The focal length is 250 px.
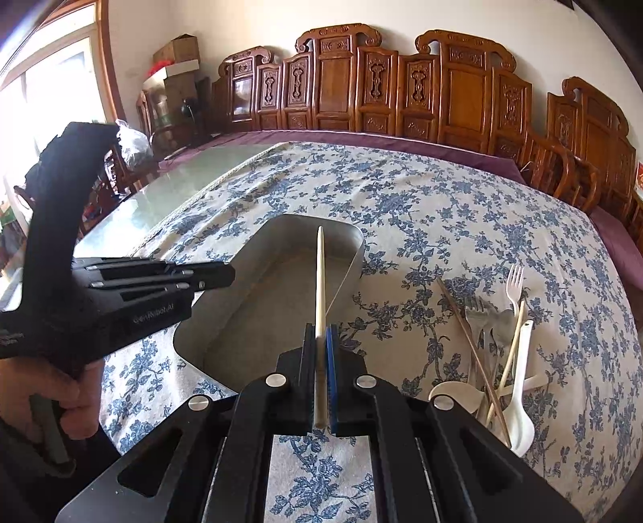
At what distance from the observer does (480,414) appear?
0.16m

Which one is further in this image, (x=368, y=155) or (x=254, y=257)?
(x=368, y=155)

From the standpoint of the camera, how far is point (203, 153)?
0.81m

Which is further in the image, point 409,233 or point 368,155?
point 368,155

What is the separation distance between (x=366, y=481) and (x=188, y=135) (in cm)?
200.9

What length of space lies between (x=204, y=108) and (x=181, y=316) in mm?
2075

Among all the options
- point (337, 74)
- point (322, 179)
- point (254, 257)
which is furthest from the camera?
point (337, 74)

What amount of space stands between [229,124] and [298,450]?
196.9 centimetres

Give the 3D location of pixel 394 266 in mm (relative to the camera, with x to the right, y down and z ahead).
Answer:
(92, -7, 299)

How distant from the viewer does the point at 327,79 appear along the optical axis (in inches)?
42.78

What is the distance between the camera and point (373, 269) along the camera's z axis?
298 mm

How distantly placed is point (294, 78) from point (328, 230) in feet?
4.67

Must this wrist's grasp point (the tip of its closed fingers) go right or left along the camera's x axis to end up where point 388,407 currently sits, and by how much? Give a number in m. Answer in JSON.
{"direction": "right", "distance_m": 0.019}

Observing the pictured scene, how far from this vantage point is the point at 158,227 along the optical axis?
0.44 m

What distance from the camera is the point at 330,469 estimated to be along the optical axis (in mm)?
150

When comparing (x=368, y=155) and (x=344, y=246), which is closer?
(x=344, y=246)

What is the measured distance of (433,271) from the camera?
0.29 m

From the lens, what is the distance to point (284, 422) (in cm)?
6.3

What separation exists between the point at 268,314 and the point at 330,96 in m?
1.35

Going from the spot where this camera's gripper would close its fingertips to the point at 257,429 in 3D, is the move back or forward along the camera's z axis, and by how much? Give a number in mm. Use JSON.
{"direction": "back", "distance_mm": 76}

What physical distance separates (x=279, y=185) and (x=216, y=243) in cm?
20.0

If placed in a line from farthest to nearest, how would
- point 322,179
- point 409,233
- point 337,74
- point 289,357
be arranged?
point 337,74, point 322,179, point 409,233, point 289,357

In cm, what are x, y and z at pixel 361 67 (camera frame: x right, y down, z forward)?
(22.2, -108.3, 97.0)

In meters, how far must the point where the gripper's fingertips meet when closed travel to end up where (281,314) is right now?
0.14

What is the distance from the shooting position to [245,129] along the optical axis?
1498 mm

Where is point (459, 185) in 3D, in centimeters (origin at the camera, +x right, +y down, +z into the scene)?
(29.8, -18.3, 44.6)

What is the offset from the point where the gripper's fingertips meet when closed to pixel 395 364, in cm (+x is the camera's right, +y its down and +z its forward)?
(6.9, 5.0, 8.2)
